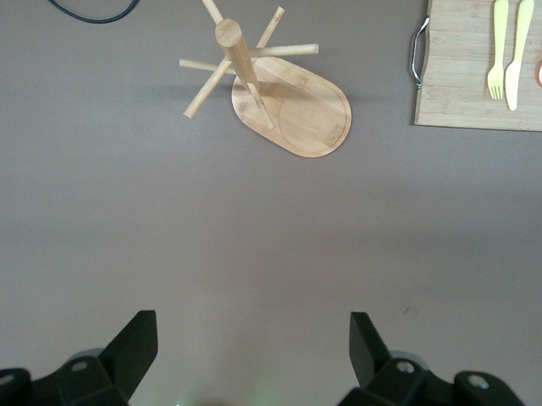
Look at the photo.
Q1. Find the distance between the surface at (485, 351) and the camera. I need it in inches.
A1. The depth is 26.2 in.

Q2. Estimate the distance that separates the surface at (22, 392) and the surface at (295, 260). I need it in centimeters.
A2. My estimate is 55.7 cm.

